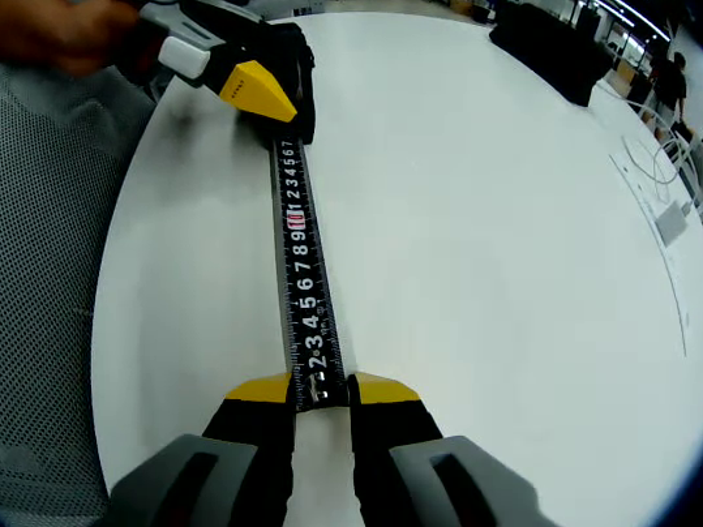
To fit around the black tape measure, the fingers should spread 2.3 cm.
Measured from the camera, the black tape measure is 11.8 cm away.
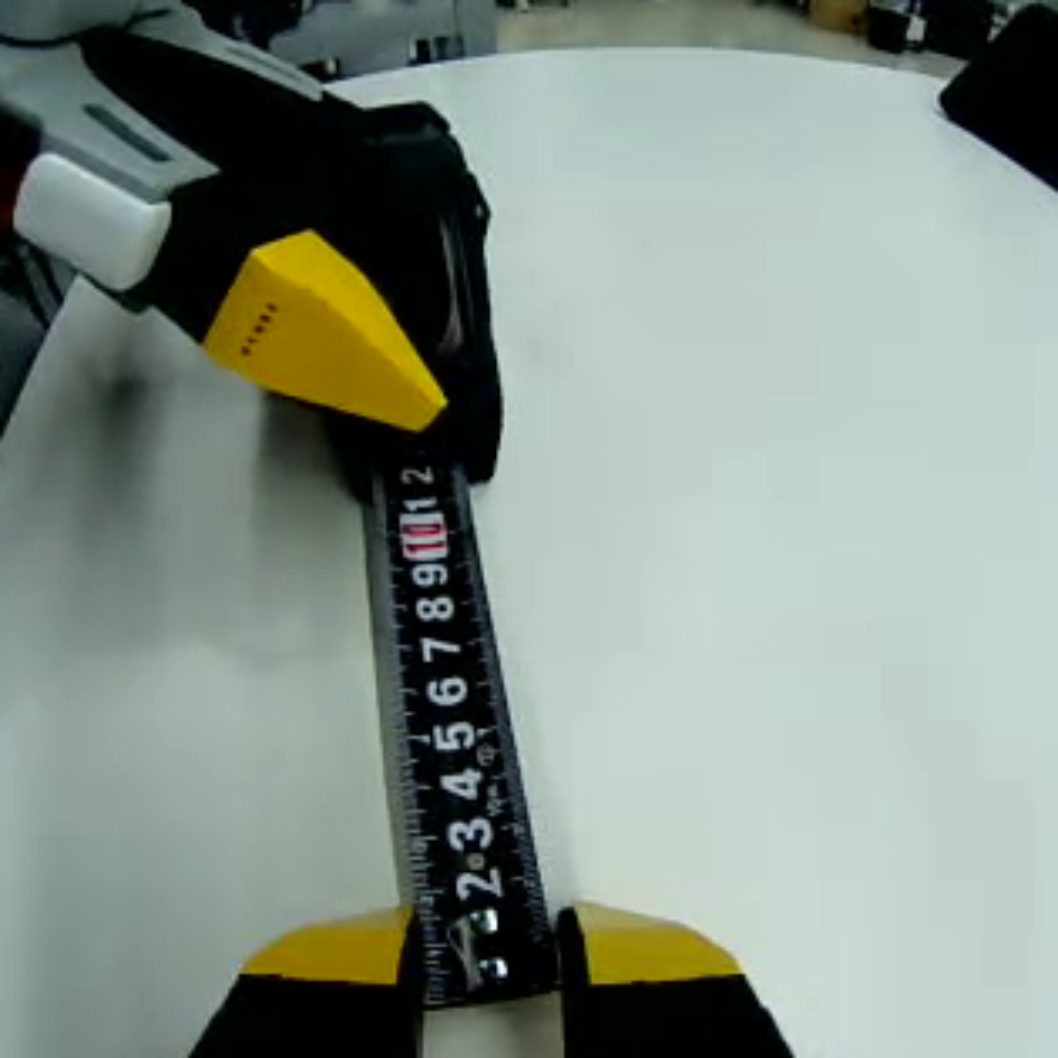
Measured from the camera, the black tape measure is 12.0 cm away.
